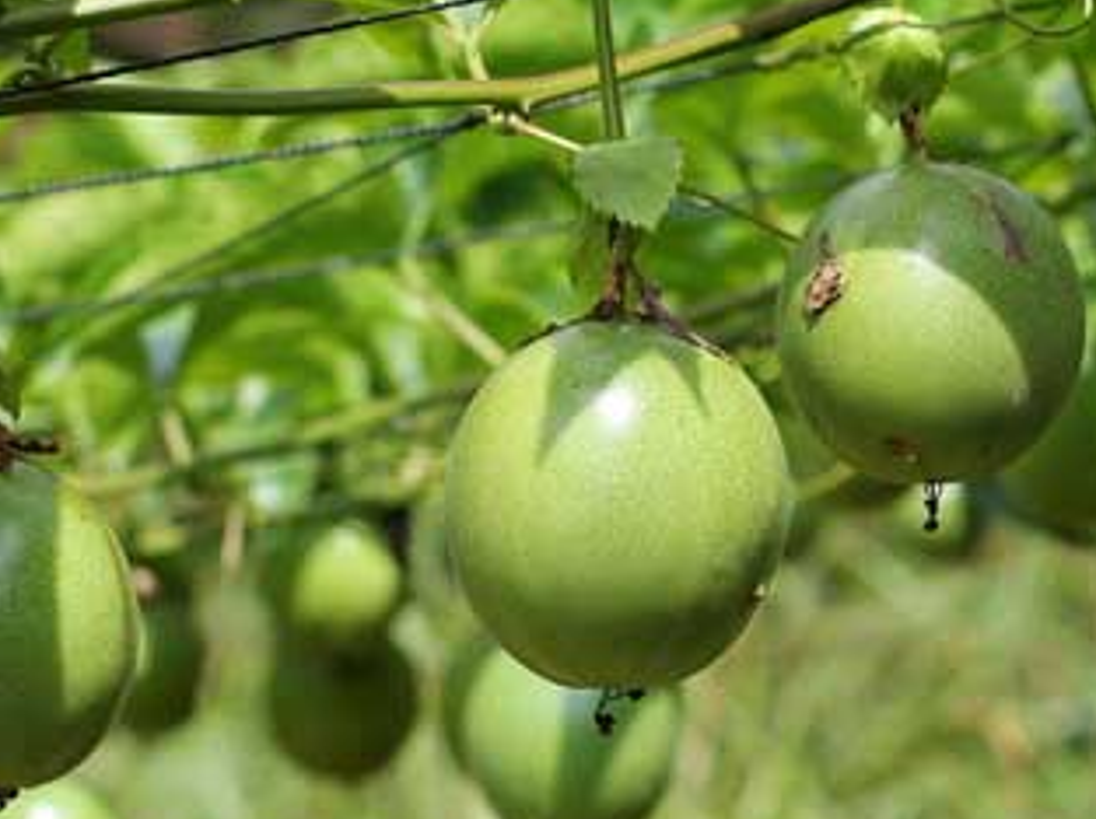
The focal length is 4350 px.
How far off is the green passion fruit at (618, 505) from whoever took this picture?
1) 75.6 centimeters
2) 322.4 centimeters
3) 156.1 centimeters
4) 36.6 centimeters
1

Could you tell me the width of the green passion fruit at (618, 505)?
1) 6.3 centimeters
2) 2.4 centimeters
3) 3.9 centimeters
1

